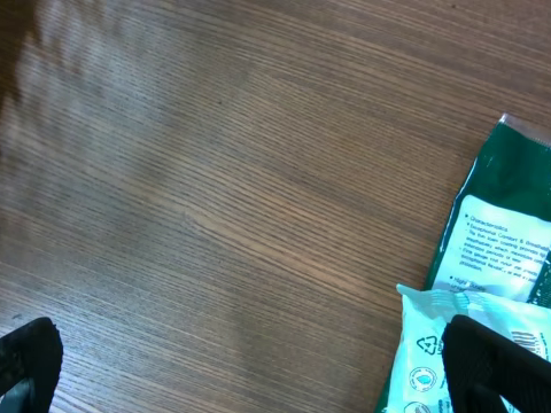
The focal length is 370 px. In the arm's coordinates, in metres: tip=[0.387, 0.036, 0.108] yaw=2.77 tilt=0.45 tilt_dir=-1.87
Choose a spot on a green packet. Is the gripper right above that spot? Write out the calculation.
Green packet: at (527, 250)
Spot straight below the gripper: (260, 265)
Offset right in the picture ≈ 0.144 m
Offset up in the picture ≈ 0.011 m
Picture right, in the arm's axes = (cos(yaw), sin(yaw)) = (cos(2.77), sin(2.77)) = (-0.932, 0.363)
Picture up, in the arm's axes = (-sin(yaw), cos(yaw)) = (-0.363, -0.932)
Move = offset right * picture right + offset up * picture up = 0.144 * (-0.932, 0.363) + 0.011 * (-0.363, -0.932) = (-0.138, 0.042) m
New position = tip + move = (0.387, 0.036) + (-0.138, 0.042) = (0.249, 0.078) m
Distance to move = sqrt((-0.138)^2 + 0.042^2) = 0.144 m
Lined up (within 0.02 m)? 0.144 >= 0.02, so no
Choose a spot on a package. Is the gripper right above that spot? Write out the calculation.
Package: at (527, 322)
Spot straight below the gripper: (260, 265)
Offset right in the picture ≈ 0.134 m
Offset up in the picture ≈ -0.023 m
Picture right, in the arm's axes = (cos(yaw), sin(yaw)) = (cos(2.77), sin(2.77)) = (-0.932, 0.363)
Picture up, in the arm's axes = (-sin(yaw), cos(yaw)) = (-0.363, -0.932)
Move = offset right * picture right + offset up * picture up = 0.134 * (-0.932, 0.363) + (-0.023) * (-0.363, -0.932) = (-0.117, 0.070) m
New position = tip + move = (0.387, 0.036) + (-0.117, 0.070) = (0.270, 0.106) m
Distance to move = sqrt((-0.117)^2 + 0.070^2) = 0.136 m
Lined up (within 0.02 m)? 0.136 >= 0.02, so no
